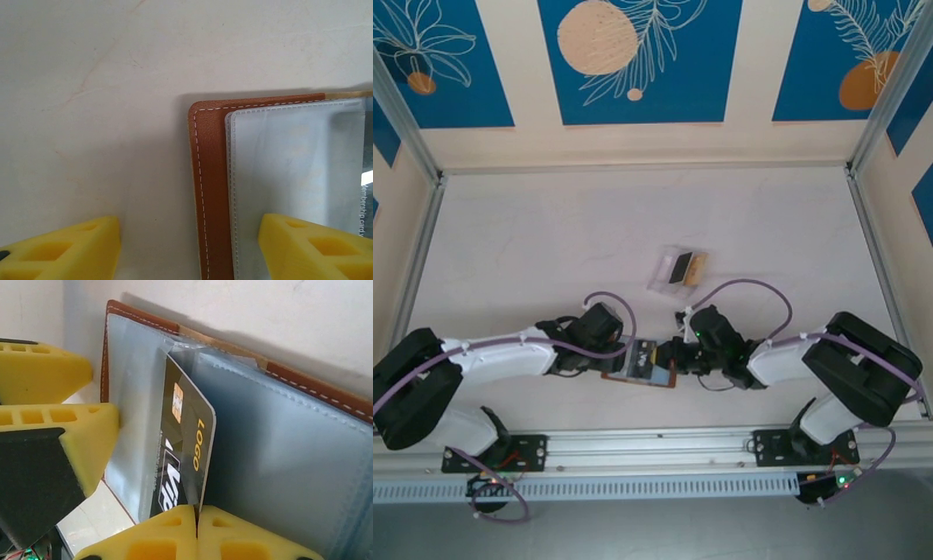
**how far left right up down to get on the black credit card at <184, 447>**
left: 0.2 in, up: 0.7 in

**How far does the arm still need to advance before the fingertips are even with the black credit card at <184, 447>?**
0.6 in

